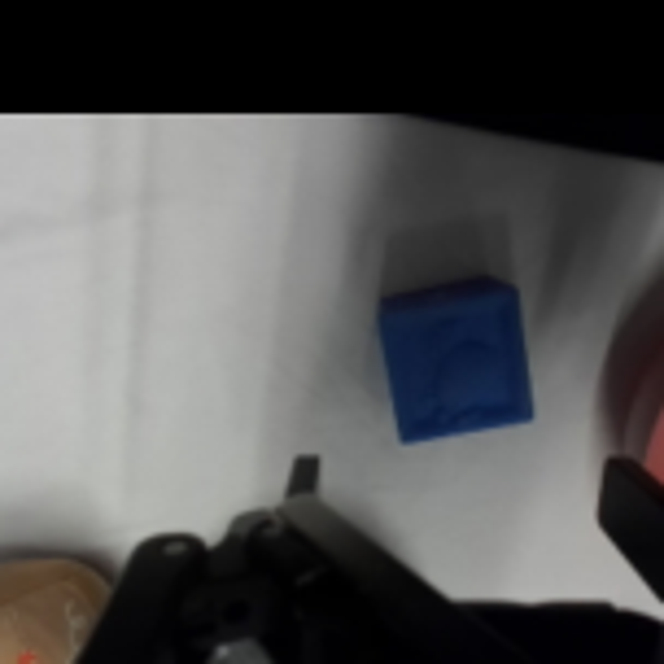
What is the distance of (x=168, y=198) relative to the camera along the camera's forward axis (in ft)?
0.85

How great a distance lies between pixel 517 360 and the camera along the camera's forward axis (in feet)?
0.68

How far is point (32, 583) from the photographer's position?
0.25m

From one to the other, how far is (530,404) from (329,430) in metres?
0.10

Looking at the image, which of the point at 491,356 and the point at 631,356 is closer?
the point at 491,356

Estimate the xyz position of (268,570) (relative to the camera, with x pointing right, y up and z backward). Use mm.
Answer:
(-12, -46, -97)

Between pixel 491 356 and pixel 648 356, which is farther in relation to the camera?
pixel 648 356

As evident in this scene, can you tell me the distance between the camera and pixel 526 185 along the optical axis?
244mm

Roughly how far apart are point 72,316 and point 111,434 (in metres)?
0.06

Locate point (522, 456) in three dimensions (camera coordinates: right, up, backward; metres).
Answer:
(0.098, -0.064, -0.264)

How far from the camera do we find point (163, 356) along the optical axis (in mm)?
271

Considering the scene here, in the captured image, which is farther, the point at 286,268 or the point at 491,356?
the point at 286,268

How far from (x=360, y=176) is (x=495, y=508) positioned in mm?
181

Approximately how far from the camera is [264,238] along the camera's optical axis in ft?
0.84

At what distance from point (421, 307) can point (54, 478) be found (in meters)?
0.22

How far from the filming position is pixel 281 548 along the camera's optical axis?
0.322 ft

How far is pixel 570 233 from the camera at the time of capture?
0.807 ft

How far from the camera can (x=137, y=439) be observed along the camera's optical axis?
0.915 feet

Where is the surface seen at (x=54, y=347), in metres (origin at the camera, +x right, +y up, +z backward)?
(-0.140, -0.008, -0.274)

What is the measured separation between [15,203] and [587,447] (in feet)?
1.00

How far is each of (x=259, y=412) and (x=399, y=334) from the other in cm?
9.7
